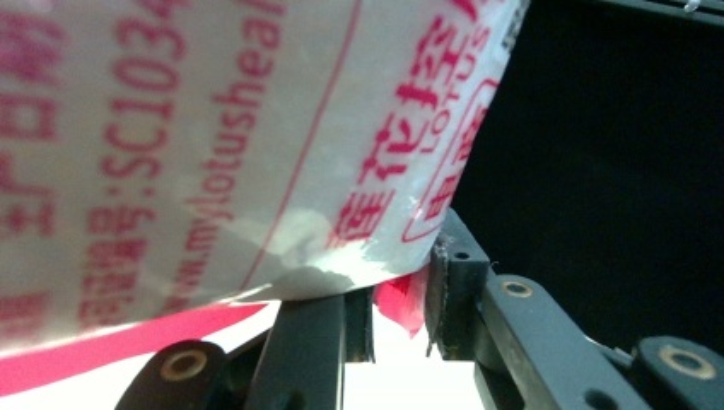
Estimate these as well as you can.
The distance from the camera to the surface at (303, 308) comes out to 69 mm.
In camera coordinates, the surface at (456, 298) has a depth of 79 mm.
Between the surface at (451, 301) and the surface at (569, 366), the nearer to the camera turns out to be the surface at (569, 366).
